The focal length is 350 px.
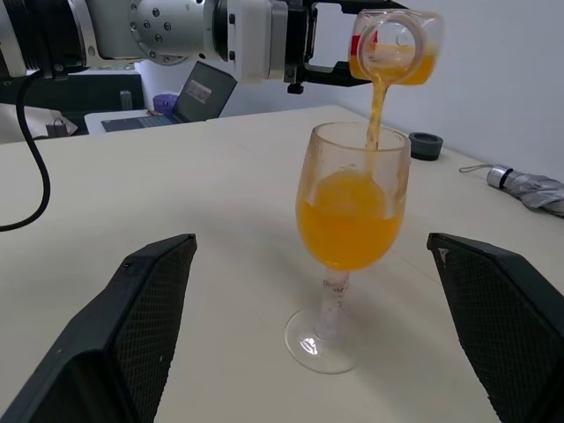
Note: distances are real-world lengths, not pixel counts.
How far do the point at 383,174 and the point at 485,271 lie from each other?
11.7cm

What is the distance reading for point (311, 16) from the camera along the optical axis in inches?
8.89

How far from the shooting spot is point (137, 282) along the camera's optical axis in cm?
6.9

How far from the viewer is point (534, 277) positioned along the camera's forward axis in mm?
70

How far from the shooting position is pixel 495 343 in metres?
0.073

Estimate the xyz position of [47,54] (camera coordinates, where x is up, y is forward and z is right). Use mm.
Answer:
(109, 234, -156)

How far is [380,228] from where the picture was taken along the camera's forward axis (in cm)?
19.8

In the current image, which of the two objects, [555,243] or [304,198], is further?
[555,243]

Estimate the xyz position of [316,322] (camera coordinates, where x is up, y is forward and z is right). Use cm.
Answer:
(-8.8, 28.2, 3.3)

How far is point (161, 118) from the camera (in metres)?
1.012

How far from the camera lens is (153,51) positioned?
25.8 centimetres

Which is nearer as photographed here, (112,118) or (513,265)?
(513,265)

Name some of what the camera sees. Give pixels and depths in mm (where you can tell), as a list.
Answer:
- bottle (393, 45)
- drink (350, 219): 194 mm

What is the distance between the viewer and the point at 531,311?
0.208 ft

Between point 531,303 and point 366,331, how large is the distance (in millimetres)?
235

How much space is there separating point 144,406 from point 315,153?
15.7 centimetres

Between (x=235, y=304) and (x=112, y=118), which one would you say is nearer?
(x=235, y=304)

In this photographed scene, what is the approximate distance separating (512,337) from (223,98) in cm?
93.0
